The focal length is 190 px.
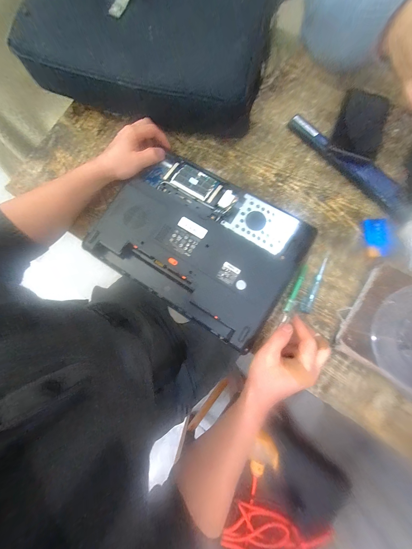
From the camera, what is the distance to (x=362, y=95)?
38.0 cm

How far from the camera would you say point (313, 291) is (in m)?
0.323

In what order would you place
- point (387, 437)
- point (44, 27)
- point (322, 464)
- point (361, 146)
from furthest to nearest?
point (387, 437)
point (322, 464)
point (361, 146)
point (44, 27)

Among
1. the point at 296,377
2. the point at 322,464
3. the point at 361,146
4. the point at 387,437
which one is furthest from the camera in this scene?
the point at 387,437

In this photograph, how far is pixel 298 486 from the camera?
507 millimetres

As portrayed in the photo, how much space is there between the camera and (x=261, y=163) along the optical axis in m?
0.375

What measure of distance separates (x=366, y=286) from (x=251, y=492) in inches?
23.85

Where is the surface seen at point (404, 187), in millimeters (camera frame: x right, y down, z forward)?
(341, -149, 335)

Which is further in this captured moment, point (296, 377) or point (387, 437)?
point (387, 437)

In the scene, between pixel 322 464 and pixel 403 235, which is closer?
pixel 403 235

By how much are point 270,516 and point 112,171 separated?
86.4 centimetres

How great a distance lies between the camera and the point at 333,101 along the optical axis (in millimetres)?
383

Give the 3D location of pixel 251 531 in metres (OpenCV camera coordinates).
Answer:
(0.111, 0.635, 0.481)

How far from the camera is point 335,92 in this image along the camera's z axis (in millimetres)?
385

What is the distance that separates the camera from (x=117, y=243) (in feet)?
1.084

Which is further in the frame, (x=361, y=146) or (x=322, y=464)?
(x=322, y=464)

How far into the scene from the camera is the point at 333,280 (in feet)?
1.083

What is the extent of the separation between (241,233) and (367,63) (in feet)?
1.354

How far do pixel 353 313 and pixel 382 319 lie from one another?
0.135ft

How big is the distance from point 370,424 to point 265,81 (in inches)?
24.96

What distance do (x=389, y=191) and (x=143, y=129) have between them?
17.29 inches

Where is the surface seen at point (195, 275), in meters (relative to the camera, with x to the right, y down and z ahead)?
(-0.016, 0.002, 0.312)

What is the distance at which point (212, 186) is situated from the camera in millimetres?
356
